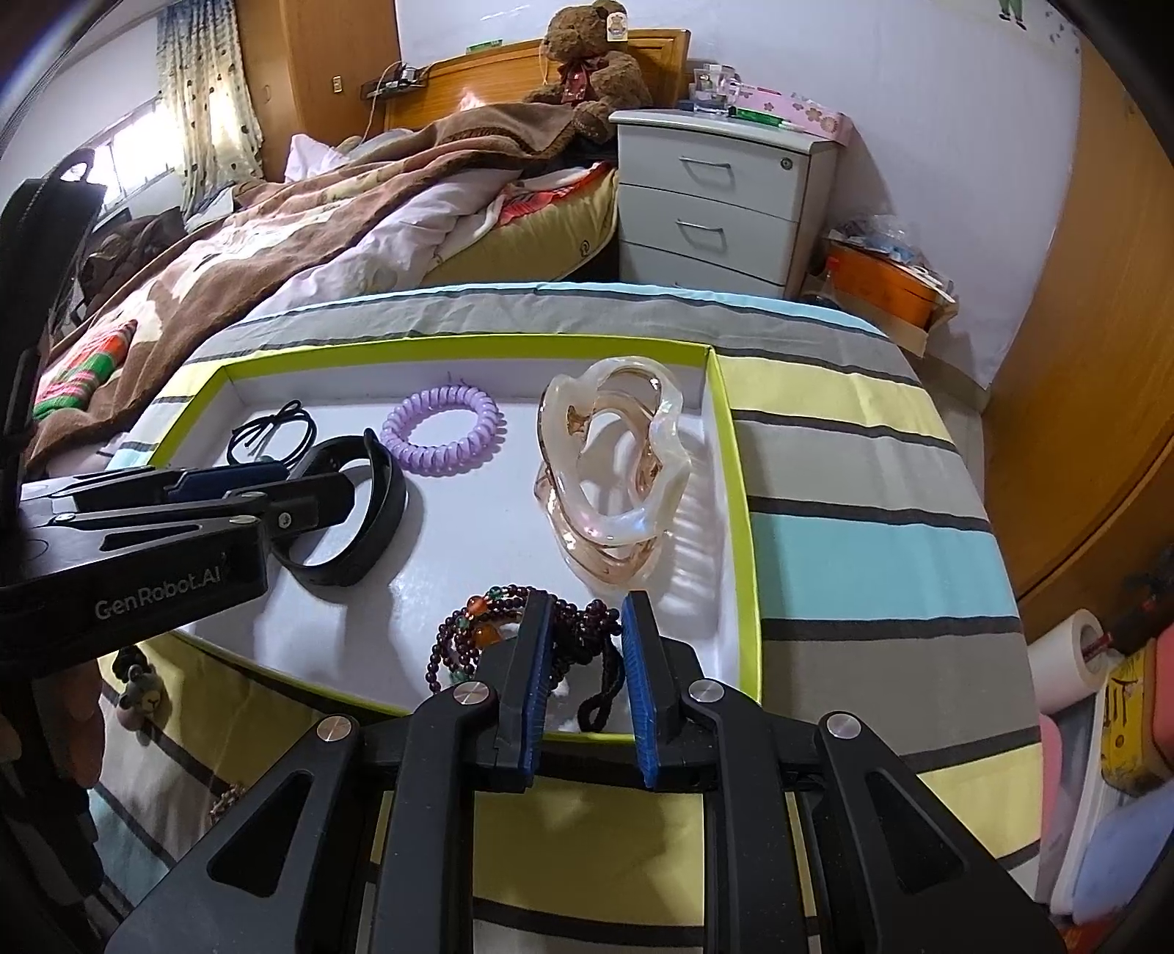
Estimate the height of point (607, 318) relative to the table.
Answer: 0 inches.
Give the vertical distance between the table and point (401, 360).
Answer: 1 inch.
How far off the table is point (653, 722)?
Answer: 2 inches.
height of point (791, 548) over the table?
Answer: 0 inches.
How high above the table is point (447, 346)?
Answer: 1 inch.
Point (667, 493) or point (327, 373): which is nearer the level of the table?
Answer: Point (327, 373).
